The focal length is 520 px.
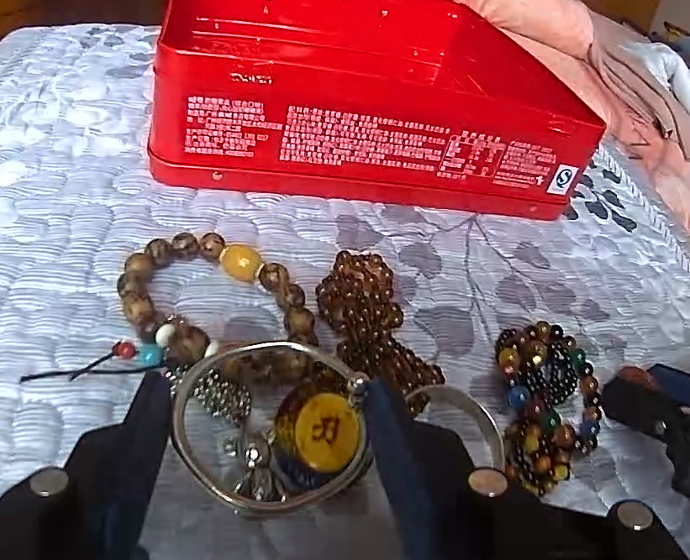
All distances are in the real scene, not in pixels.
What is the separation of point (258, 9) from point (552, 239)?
29.0 cm

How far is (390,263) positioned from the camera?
0.23 metres

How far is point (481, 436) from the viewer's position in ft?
0.59

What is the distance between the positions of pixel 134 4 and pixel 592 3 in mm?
2868

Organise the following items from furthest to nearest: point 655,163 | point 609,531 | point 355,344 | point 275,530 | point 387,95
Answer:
point 655,163 → point 387,95 → point 355,344 → point 275,530 → point 609,531

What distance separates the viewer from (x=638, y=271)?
0.29 meters

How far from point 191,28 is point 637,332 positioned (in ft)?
1.26

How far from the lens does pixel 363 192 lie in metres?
0.26

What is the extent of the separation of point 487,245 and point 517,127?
6.4 cm

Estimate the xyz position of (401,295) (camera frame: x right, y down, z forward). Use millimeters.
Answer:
(24, 7, 222)

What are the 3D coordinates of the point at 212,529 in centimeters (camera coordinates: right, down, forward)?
(-3.6, 7.2, 13.2)

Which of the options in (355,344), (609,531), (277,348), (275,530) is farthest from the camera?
(355,344)

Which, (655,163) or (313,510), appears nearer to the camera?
(313,510)

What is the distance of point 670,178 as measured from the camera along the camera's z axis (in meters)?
0.80

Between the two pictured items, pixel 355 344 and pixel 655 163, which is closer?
pixel 355 344

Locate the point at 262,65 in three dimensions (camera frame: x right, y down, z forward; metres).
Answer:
(-0.032, -0.088, 0.199)

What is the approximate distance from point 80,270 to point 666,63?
124.2 centimetres

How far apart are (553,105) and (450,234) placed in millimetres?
133

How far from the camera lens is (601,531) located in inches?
2.70

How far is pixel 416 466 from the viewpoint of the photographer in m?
0.08

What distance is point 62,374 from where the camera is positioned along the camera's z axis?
0.15m

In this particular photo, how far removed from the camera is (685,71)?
93.3cm

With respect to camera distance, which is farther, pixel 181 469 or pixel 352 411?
pixel 352 411
